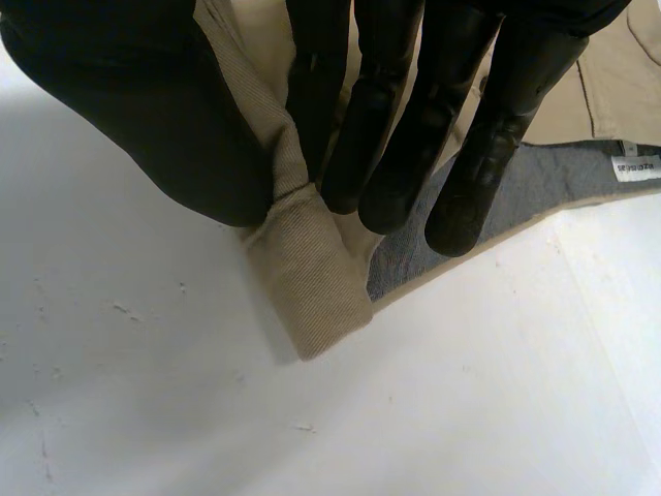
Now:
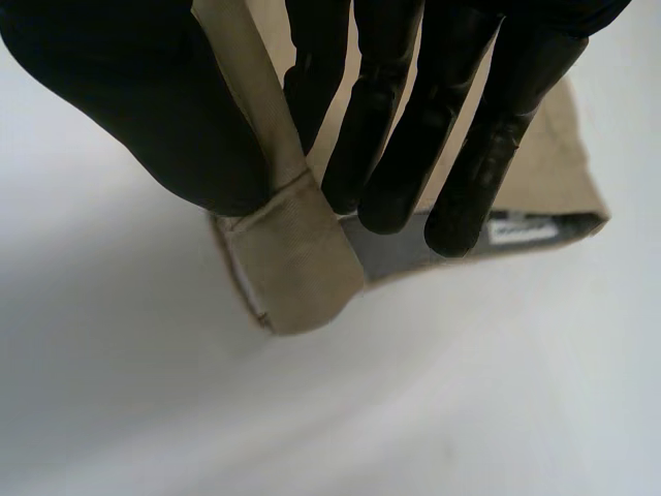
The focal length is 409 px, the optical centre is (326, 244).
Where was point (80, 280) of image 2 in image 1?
out of view
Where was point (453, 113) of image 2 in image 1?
on the gripper
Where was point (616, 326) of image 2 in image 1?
out of view
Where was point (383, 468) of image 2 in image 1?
out of view
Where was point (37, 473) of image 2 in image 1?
out of view
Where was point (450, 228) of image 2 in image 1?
on the gripper
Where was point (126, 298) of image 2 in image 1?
out of view
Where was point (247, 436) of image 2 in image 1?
out of view
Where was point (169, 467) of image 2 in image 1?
out of view
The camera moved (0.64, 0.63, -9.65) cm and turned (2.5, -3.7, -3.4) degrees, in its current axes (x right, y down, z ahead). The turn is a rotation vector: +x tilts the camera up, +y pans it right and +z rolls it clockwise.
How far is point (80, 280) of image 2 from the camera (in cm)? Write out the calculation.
Match in image 1: out of view, so can't triangulate
Depth ≈ 18.9 cm
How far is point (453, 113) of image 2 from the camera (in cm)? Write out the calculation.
Match in image 1: it moves with the camera, so can't triangulate
Depth ≈ 12.1 cm
